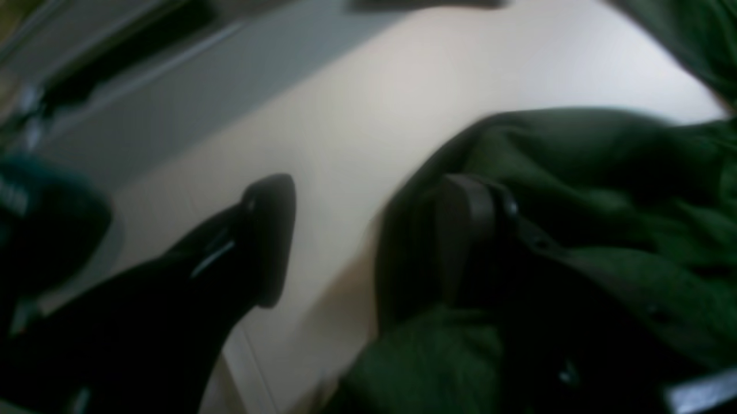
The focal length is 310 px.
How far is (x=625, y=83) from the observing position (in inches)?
8.97

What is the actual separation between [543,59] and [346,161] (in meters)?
0.174

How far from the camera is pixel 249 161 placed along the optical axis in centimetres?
25.8

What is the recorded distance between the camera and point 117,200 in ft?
0.878

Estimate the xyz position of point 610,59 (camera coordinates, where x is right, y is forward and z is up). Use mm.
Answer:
(179, 235, 115)

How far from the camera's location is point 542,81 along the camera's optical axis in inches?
9.38

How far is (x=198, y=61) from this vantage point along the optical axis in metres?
0.294

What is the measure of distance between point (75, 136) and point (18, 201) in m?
0.114

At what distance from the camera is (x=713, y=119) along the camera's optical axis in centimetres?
21.3

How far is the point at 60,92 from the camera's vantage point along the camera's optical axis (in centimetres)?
31.3

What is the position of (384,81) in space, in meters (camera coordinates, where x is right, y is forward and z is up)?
(0.008, 0.259, 0.107)

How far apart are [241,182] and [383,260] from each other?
0.133 metres

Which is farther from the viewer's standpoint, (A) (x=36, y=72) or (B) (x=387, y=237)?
(A) (x=36, y=72)

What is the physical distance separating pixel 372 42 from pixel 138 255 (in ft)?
0.862

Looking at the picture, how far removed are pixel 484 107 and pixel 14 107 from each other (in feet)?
1.485

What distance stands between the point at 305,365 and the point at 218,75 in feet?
0.853

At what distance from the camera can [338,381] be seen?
206 millimetres

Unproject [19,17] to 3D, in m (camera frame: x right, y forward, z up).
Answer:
(-0.375, 0.318, 0.204)

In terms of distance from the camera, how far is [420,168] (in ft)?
0.767

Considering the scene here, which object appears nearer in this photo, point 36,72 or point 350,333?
point 350,333

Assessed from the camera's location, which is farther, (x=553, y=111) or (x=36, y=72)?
(x=36, y=72)
